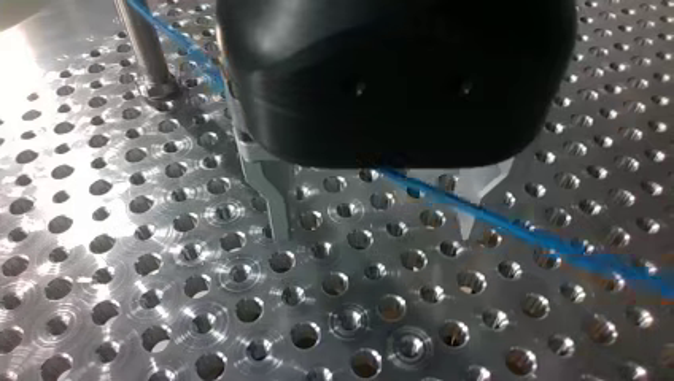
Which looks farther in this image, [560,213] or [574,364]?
[560,213]

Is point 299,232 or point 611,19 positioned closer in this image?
point 299,232

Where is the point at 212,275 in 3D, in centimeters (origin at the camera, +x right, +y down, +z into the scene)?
(-4.4, 2.3, 16.2)

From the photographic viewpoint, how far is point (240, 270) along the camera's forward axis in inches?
6.44

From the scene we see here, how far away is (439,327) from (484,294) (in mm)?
20

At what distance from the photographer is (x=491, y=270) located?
0.162 meters

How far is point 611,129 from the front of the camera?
207 mm

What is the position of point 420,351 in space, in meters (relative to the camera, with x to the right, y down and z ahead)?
(0.023, 0.044, 0.144)

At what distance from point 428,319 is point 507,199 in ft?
0.204

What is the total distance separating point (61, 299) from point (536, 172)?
17.6cm

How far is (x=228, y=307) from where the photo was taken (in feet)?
0.505

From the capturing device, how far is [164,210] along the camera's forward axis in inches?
7.10

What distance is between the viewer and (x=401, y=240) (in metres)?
0.170

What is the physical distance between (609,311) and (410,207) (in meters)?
0.072

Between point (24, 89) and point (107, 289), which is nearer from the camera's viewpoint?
point (107, 289)

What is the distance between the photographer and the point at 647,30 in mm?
258

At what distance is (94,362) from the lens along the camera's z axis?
0.468 feet
